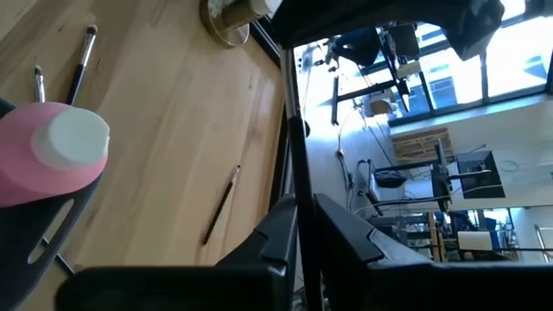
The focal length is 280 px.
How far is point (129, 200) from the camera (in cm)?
30.7
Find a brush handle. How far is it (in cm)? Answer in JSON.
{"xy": [79, 72], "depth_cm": 28.5}
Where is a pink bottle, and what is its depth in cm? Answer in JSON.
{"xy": [54, 134], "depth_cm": 12.2}
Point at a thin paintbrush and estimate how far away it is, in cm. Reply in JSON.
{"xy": [92, 28], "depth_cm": 30.4}
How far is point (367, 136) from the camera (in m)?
4.234
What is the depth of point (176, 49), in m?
0.401
